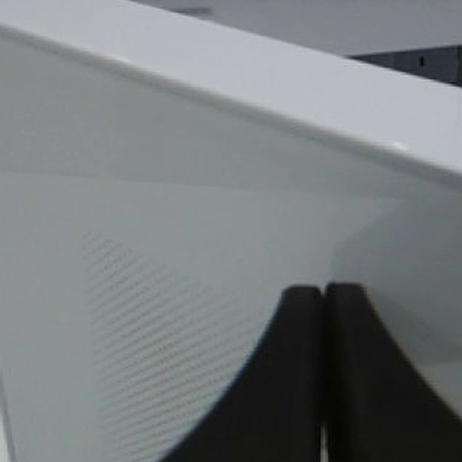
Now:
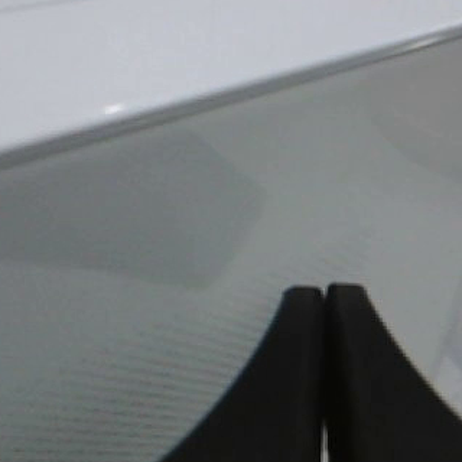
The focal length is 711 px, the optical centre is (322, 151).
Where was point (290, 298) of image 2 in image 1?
on the gripper
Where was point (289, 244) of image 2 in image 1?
out of view
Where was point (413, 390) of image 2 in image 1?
on the gripper
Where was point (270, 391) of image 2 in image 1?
on the gripper
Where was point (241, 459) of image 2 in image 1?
on the gripper
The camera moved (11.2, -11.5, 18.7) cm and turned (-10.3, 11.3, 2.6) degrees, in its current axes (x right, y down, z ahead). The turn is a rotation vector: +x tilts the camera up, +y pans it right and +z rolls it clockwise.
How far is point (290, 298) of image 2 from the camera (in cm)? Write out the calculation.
In image 1: it moves with the camera, so can't triangulate
Depth by eye ≈ 11.1 cm
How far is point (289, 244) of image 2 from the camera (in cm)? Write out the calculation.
In image 1: out of view, so can't triangulate
Depth by eye ≈ 12.3 cm
